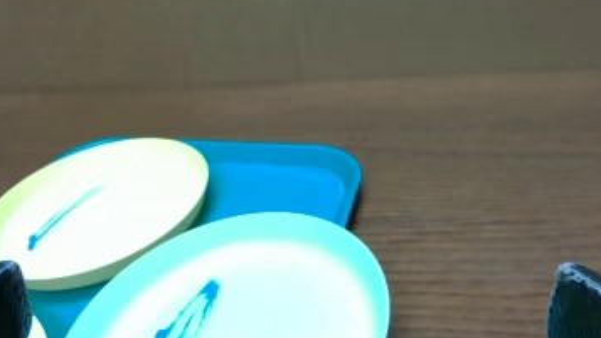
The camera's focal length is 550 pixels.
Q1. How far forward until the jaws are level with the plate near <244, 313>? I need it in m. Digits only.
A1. 0.171

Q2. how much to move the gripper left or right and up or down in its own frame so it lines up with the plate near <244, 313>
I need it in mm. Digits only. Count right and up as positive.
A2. [-26, -186]

